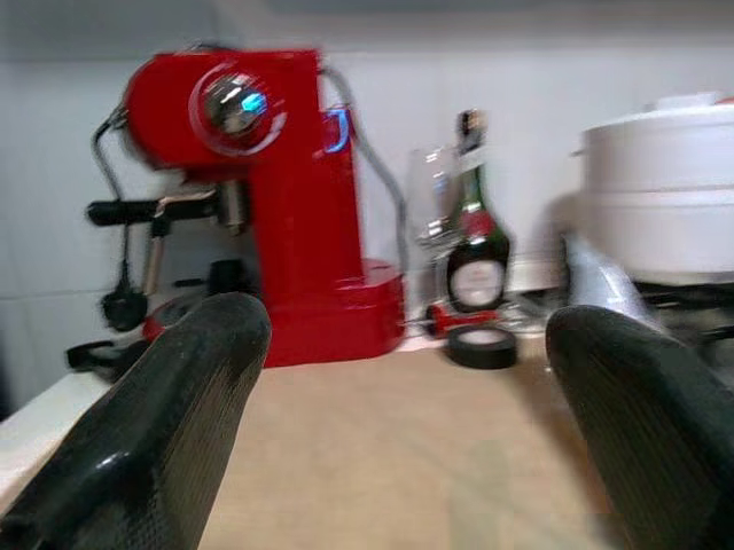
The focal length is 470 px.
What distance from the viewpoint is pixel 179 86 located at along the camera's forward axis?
0.38 metres

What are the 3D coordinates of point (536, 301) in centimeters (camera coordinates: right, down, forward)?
(20.0, 3.1, 55.5)

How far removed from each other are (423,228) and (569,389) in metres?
0.44

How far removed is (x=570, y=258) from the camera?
0.951 feet

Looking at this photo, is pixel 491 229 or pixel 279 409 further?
pixel 491 229

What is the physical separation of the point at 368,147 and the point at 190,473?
55.9 centimetres

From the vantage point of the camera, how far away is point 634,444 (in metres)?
0.07

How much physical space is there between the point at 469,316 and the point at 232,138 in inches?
11.53

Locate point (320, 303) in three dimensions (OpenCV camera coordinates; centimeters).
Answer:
(-4.5, 2.5, 43.2)

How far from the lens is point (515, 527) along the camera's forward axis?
21.8 centimetres

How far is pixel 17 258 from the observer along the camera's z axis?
581 mm

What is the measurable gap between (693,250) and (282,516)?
434 mm

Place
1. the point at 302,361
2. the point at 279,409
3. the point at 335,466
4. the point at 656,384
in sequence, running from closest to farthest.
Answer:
the point at 656,384, the point at 335,466, the point at 279,409, the point at 302,361

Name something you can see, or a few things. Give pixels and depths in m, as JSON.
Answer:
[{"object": "bottle", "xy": [473, 258], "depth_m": 0.531}]

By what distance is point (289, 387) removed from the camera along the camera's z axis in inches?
15.17

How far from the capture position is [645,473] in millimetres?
68

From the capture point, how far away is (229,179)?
1.417ft

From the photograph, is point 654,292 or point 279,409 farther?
point 654,292
